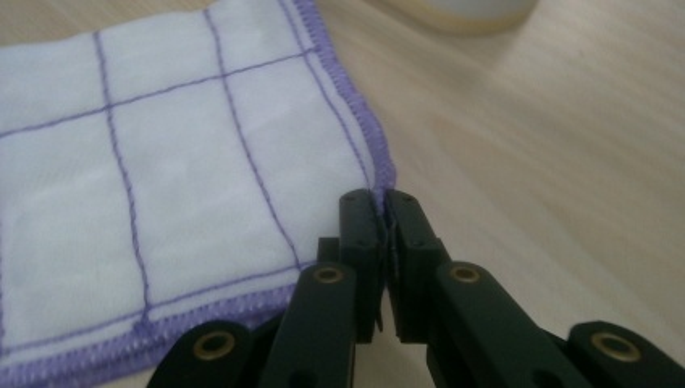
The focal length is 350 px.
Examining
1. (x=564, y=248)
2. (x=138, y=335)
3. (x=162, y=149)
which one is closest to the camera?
(x=138, y=335)

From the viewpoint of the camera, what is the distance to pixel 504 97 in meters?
0.14

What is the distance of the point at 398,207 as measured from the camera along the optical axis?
89 millimetres

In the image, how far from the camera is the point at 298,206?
114 mm

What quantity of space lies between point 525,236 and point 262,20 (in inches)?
5.70

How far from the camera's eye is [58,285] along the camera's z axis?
0.10 meters

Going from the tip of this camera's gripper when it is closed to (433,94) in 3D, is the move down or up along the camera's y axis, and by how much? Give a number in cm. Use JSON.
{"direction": "up", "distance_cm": 4.7}

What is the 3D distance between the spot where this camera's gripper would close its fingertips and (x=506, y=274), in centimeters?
5.1

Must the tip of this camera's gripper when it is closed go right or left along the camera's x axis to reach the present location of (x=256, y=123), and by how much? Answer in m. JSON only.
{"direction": "left", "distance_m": 0.044}

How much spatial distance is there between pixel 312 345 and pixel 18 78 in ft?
0.64

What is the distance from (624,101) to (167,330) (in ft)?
0.59

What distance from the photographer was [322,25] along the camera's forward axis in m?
0.16

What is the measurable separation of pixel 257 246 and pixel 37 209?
0.268ft

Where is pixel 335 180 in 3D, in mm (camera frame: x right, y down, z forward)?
(-2, -4, 116)

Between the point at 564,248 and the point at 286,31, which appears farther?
the point at 286,31

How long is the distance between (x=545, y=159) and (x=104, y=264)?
0.16 meters

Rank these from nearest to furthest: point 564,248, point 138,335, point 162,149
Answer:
point 138,335 → point 564,248 → point 162,149

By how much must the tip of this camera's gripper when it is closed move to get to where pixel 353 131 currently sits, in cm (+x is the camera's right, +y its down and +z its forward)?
(-0.5, -2.9, 1.7)

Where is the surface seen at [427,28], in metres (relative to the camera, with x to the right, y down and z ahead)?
(0.038, -0.073, 0.155)

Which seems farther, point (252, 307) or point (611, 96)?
point (611, 96)

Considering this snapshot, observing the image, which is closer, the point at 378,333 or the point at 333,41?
the point at 378,333

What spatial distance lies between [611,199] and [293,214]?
11.2cm

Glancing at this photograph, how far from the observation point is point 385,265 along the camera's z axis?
0.278 ft

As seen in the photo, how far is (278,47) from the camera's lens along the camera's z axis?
156 mm

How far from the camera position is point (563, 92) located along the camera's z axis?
14.0cm

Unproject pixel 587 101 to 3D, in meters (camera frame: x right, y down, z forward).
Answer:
(0.097, -0.037, 0.138)

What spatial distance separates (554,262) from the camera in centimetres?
11.8
